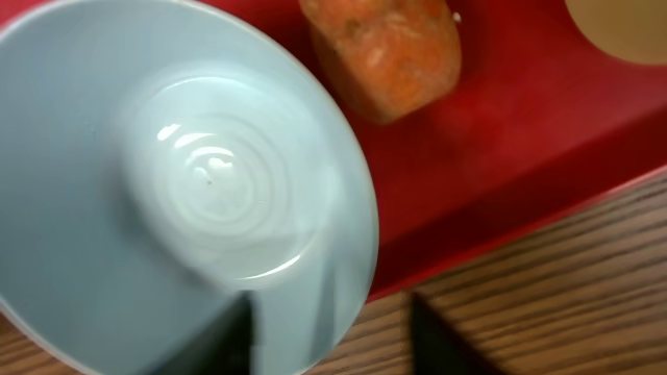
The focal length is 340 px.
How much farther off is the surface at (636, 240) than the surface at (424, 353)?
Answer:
That's about 6.5 cm.
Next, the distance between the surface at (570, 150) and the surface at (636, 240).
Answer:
Close to 5.3 cm.
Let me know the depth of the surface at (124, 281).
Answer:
I'd estimate 13.8 cm.
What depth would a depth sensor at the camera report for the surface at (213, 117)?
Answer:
I'd say 12.7 cm.
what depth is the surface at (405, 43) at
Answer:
It's 8.3 cm away.
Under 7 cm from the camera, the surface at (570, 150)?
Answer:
no
